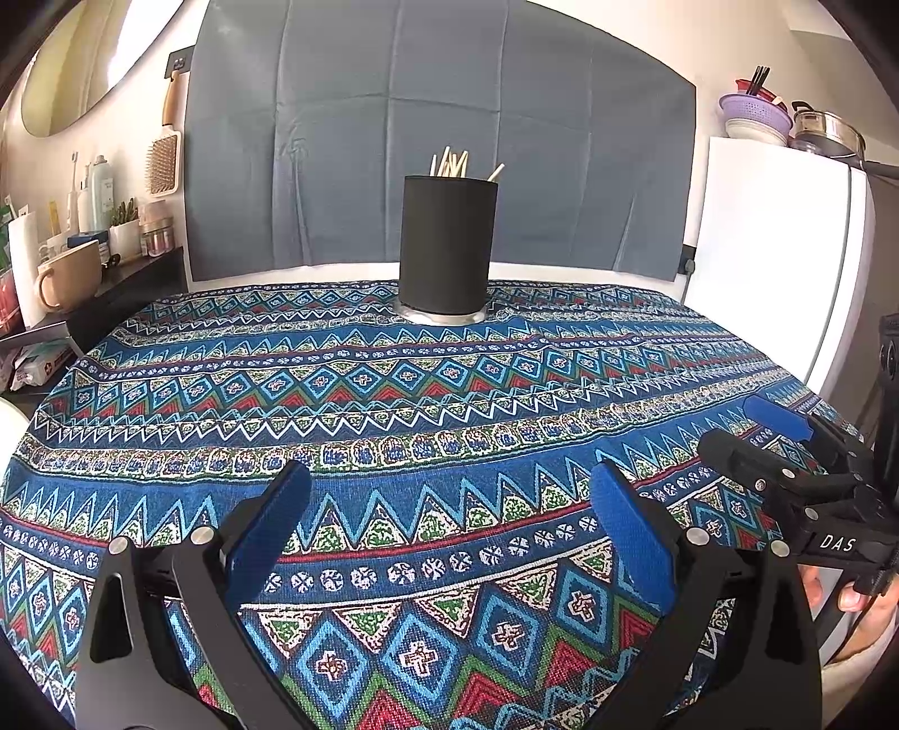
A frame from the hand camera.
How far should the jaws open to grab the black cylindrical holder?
10.1cm

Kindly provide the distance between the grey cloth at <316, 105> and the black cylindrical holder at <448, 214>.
37.4cm

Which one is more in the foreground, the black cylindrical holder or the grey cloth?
The black cylindrical holder

